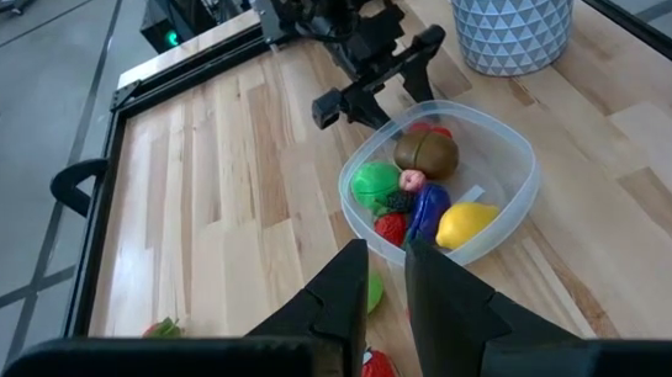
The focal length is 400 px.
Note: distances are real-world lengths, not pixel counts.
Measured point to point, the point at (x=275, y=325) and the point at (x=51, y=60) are 451 cm apart.
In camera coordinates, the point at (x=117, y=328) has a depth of 46 cm.
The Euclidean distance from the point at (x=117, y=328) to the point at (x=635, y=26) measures 69 cm.
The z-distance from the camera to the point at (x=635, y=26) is 44 cm.
